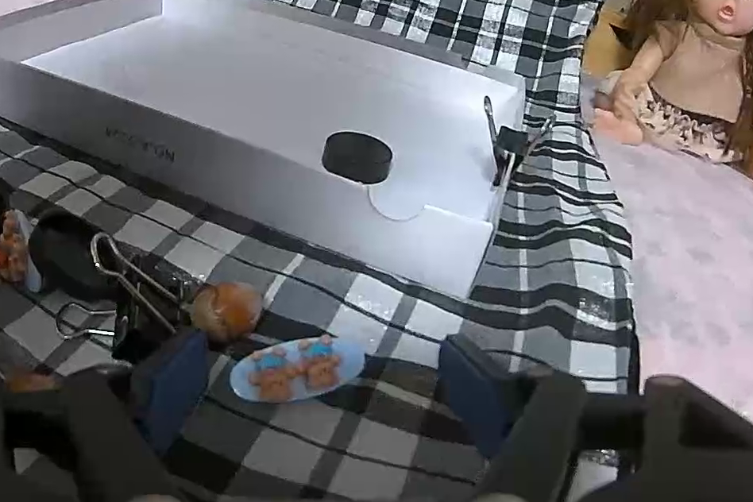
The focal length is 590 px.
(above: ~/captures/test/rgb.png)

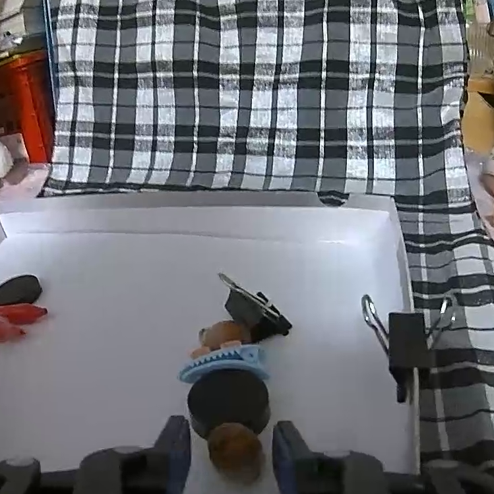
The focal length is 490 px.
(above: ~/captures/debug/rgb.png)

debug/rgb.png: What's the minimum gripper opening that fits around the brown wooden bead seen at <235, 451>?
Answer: 19 mm
